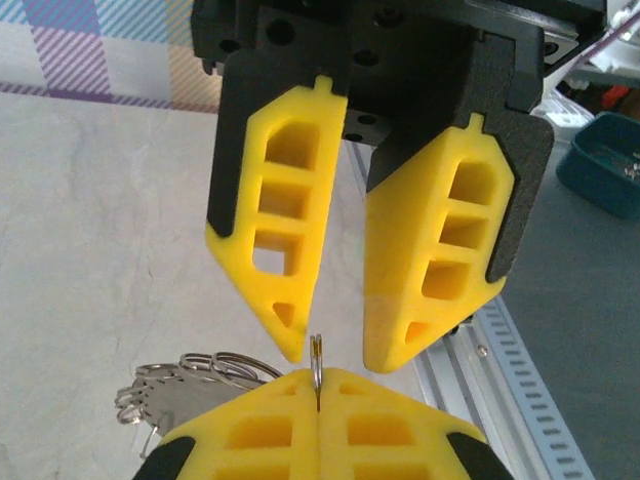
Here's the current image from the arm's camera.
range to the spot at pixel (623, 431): 15 inches.
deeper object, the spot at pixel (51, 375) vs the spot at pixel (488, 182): The spot at pixel (51, 375).
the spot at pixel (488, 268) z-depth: 4 inches.
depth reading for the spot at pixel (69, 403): 12 inches.
